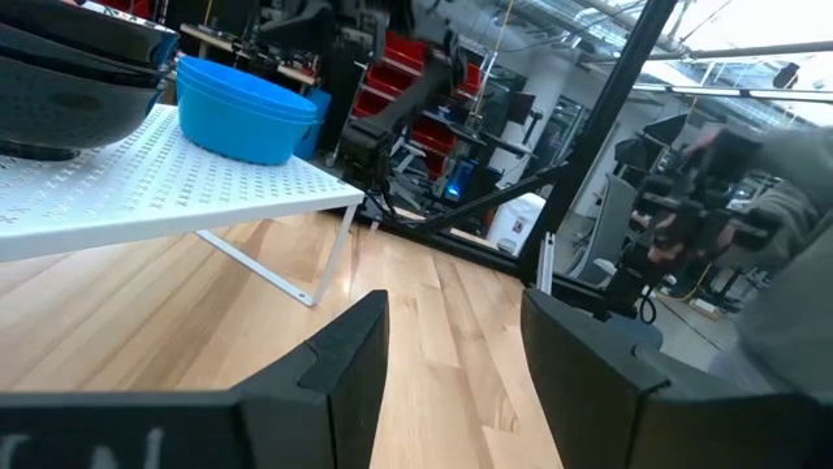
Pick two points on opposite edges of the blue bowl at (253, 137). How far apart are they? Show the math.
Physical size ~ 4.3 cm
Edges: (225, 155), (242, 107)
Size in the image = sqrt((242 - 225)**2 + (155 - 107)**2) = 51 px
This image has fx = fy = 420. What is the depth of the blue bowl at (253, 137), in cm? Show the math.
Distance = focal length * physical size / size in the image = 420 * 4.3 / 51 = 35.4 cm
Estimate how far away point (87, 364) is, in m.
0.281
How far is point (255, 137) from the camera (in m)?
0.342
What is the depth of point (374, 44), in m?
0.476
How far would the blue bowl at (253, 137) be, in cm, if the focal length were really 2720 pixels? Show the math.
Distance = focal length * physical size / size in the image = 2720 * 4.3 / 51 = 229.3 cm
